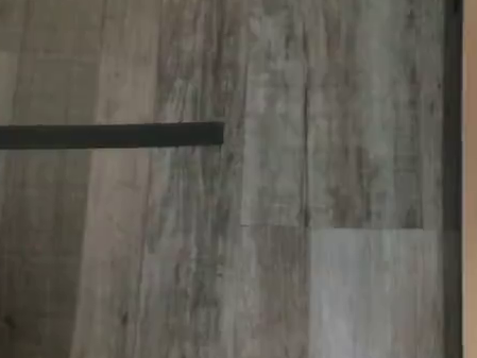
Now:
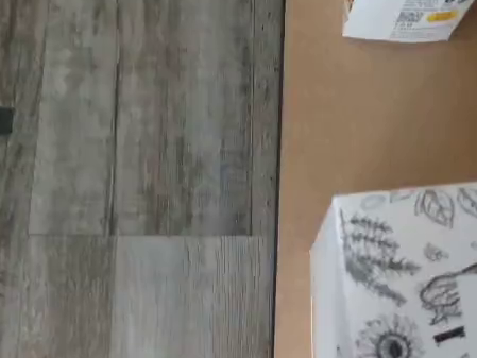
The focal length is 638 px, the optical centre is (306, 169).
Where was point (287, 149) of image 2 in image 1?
[469, 157]
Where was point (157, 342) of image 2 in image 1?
[347, 317]
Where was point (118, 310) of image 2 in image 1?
[314, 289]
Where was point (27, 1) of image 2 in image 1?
[230, 33]
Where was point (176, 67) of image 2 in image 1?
[354, 86]
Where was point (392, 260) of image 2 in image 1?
out of view
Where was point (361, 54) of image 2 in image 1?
out of view
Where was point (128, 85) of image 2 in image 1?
[314, 102]
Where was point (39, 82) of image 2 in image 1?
[243, 100]
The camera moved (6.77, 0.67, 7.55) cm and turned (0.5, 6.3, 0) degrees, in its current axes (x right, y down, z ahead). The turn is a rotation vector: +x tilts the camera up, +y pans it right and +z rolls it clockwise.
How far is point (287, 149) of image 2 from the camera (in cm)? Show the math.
Match in image 1: (469, 157)
Lens distortion: small
With the camera's turn undone = (469, 157) rotated by (-0.5, -6.3, 0) degrees = (396, 163)
Disparity in x = 396 − 287 = 109 px
Pixels from centre = 396 − 306 = 90 px
Depth = (focal length × move right − pixels from centre × move ahead) ÷ disparity = (638 × 6.77 − 90 × 7.55) ÷ 109 = (4319.26 − 679.5) ÷ 109 = 3639.76 ÷ 109 = 33.4 cm
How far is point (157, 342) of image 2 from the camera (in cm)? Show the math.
Match in image 1: (347, 317)
Lens distortion: small
With the camera's turn undone = (347, 317) rotated by (-0.5, -6.3, 0) degrees = (277, 323)
Disparity in x = 277 − 157 = 120 px
Pixels from centre = 277 − 306 = -29 px
Depth = (focal length × move right − pixels from centre × move ahead) ÷ disparity = (638 × 6.77 − (-29) × 7.55) ÷ 120 = (4319.26 − (-218.95)) ÷ 120 = 4538.21 ÷ 120 = 37.8 cm
